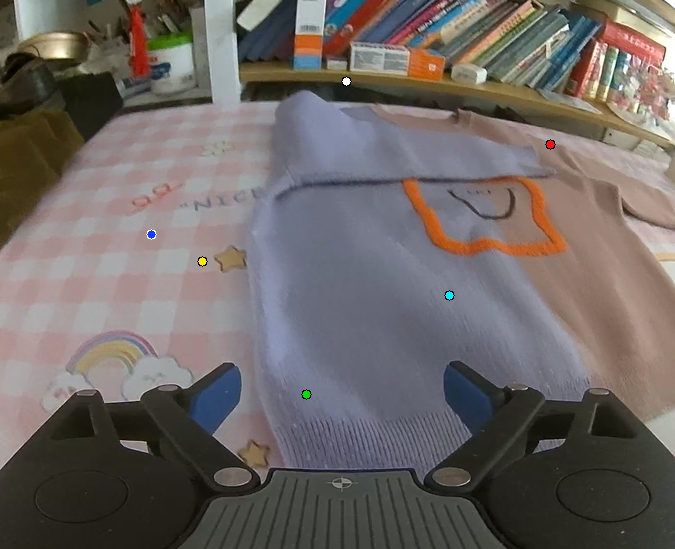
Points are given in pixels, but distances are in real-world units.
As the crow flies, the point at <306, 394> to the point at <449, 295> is 0.11 m.
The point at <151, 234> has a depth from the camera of 0.27 m.
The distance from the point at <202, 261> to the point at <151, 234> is 0.06 m.
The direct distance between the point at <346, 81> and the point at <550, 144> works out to 0.31 m.
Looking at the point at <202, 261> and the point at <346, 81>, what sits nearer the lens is the point at <202, 261>.
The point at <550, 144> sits 0.44 m from the camera.
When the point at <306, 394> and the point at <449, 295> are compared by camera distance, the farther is the point at <449, 295>.
